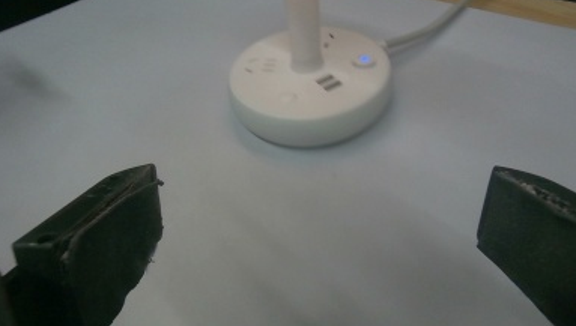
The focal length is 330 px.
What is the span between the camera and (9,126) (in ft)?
0.90

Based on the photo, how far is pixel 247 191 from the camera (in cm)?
20.2

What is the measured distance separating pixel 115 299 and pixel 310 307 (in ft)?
0.34

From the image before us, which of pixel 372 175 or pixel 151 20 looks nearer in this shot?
pixel 372 175

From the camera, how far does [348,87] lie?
0.688 ft

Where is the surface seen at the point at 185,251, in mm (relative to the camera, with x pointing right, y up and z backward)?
(-56, -49, -179)

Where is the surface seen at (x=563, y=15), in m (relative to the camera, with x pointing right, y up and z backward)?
(0.274, 0.147, -0.324)

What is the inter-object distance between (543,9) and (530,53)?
0.406ft

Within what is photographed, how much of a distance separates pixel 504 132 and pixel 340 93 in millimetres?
108

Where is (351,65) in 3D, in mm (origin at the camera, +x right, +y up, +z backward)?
(43, 67, -224)

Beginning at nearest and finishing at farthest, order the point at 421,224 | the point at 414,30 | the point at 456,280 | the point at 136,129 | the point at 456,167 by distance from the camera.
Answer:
the point at 456,280, the point at 421,224, the point at 456,167, the point at 136,129, the point at 414,30

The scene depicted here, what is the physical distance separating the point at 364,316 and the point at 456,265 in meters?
0.05

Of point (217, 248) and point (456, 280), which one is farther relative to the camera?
point (217, 248)

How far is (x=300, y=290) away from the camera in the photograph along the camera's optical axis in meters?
0.16

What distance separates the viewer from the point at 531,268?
72 millimetres

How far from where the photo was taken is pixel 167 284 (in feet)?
0.55

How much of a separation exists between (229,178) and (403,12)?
0.25 meters

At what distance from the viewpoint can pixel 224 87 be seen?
0.906 feet

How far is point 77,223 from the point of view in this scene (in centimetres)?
6.1

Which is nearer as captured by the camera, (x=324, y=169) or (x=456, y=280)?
(x=456, y=280)

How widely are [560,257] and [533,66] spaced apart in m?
0.24

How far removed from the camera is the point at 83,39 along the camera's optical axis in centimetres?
36.9

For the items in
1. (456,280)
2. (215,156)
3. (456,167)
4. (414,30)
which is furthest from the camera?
(414,30)
